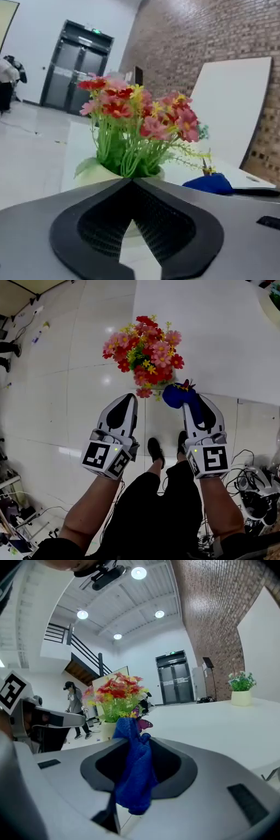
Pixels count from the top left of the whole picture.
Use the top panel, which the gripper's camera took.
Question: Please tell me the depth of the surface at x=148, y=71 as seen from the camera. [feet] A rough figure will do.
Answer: 10

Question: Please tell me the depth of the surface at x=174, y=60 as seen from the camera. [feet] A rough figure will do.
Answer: 8

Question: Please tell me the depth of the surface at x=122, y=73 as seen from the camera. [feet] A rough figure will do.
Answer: 15

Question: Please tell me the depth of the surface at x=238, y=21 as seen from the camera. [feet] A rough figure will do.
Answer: 4

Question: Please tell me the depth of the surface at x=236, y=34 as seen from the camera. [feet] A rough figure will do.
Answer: 4

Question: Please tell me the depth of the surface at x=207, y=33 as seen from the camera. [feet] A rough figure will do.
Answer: 5

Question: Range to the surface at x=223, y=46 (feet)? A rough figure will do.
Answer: 5

